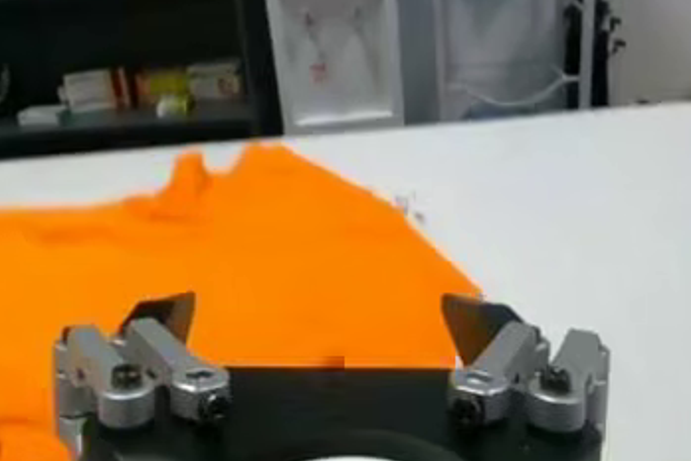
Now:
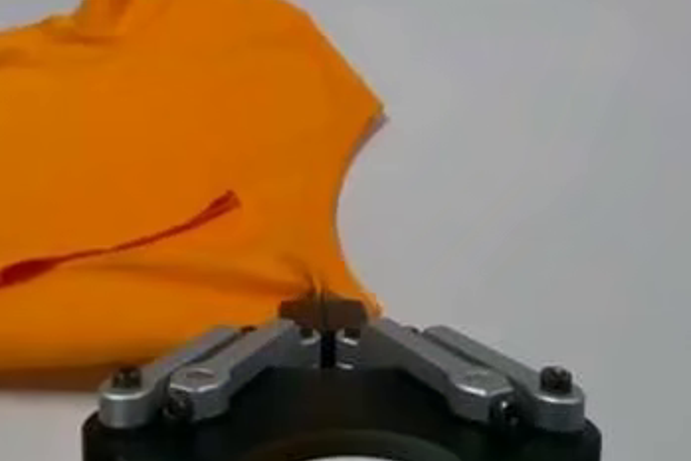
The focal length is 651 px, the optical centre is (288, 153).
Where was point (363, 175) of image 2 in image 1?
out of view
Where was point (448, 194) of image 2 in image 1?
out of view
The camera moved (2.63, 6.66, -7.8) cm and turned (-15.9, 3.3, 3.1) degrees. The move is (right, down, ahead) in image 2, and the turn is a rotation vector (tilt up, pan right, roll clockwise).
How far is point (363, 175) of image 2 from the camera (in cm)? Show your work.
In image 1: out of view, so can't triangulate
Depth by eye: about 32.7 cm
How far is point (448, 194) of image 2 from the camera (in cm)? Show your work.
In image 1: out of view, so can't triangulate
Depth by eye: about 30.7 cm
